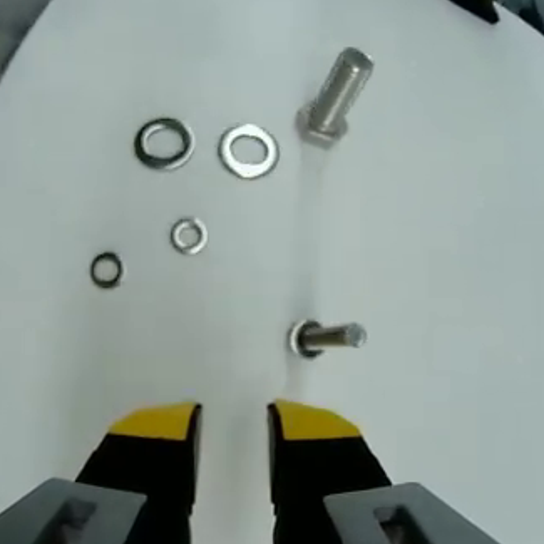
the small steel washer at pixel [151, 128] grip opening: 3.4 centimeters
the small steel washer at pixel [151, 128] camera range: 20.2 centimeters
